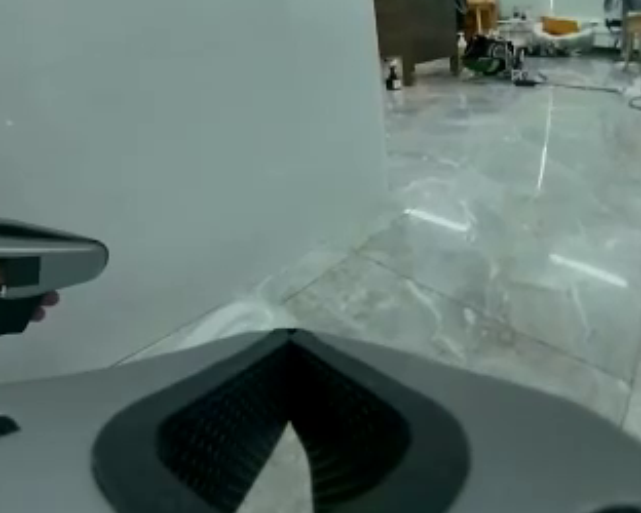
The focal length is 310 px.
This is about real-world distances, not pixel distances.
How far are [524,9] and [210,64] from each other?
5.543 m

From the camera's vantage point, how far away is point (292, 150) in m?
0.409

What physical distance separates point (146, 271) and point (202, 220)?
9.0cm

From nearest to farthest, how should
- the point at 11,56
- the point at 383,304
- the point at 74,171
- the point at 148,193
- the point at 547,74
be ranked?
the point at 11,56, the point at 74,171, the point at 148,193, the point at 383,304, the point at 547,74

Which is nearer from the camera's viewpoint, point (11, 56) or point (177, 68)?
point (11, 56)

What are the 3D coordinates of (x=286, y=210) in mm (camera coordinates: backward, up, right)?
(-446, 66, -49)

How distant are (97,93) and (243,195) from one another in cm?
21.1

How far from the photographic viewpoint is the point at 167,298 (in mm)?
371

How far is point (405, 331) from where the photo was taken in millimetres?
371

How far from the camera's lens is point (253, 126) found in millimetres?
351

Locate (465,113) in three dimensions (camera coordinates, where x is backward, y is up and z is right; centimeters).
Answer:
(-106.1, 52.3, 57.2)

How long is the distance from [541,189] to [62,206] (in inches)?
30.63

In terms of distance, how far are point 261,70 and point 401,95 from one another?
1427 mm

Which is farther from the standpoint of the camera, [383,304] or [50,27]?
[383,304]

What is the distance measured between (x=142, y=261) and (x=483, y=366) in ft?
1.281

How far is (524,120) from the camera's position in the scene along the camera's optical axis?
928 mm

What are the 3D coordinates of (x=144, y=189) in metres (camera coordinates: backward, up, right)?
(-0.294, 0.065, -0.187)

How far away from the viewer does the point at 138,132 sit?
262mm

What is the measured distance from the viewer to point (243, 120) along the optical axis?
1.107 ft

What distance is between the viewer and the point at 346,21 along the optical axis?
373 mm

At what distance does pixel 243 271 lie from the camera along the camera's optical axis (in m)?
0.440

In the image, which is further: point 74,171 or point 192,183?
point 192,183

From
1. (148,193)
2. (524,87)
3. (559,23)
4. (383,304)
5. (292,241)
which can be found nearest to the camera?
(148,193)
